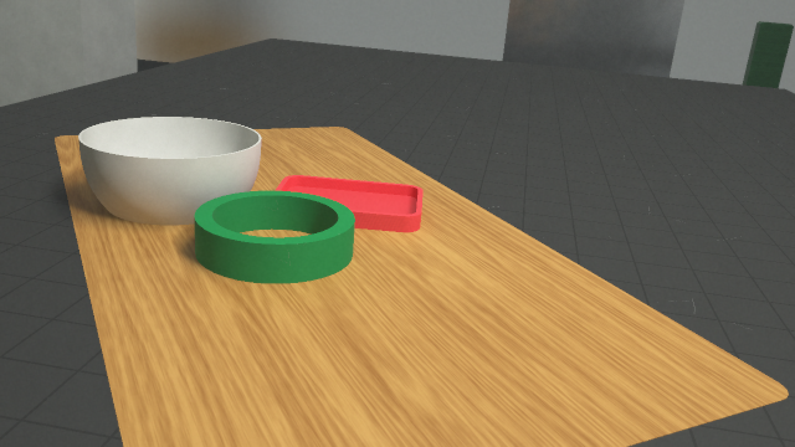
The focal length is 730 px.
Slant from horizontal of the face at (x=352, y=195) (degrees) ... 2
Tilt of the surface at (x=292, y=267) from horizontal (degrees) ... 90
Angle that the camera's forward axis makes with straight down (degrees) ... 70
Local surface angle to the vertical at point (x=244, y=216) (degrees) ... 0
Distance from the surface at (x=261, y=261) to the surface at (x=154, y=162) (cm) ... 11
